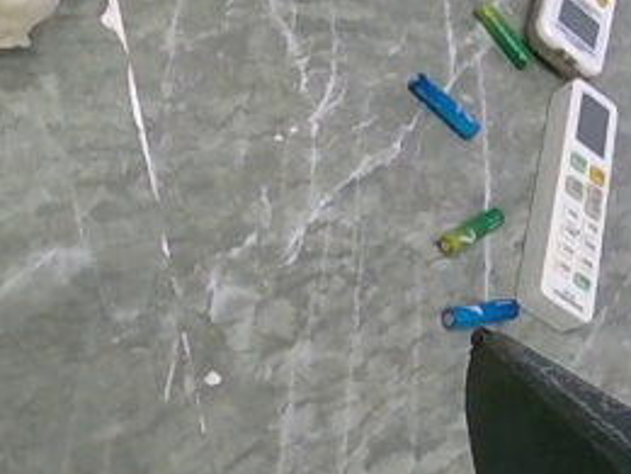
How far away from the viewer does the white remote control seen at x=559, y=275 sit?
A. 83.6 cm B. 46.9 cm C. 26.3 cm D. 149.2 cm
B. 46.9 cm

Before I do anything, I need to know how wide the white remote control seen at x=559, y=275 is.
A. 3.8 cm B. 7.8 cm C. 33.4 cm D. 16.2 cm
A. 3.8 cm

